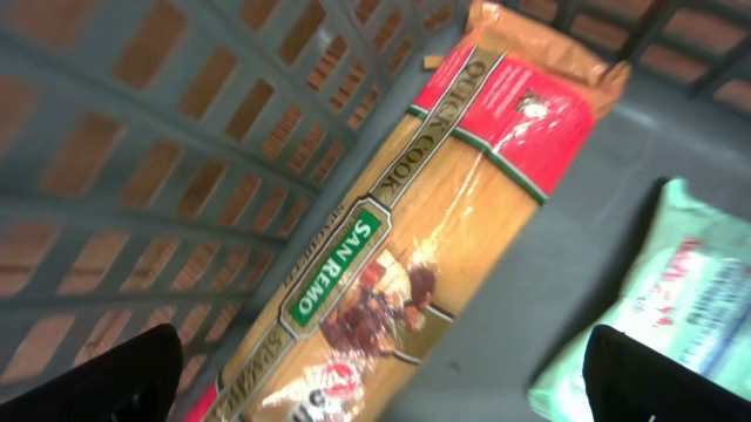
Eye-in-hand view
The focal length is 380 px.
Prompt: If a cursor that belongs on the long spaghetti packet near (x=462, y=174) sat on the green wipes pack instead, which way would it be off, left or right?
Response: right

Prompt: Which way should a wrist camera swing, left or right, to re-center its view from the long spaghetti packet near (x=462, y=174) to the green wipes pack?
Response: right

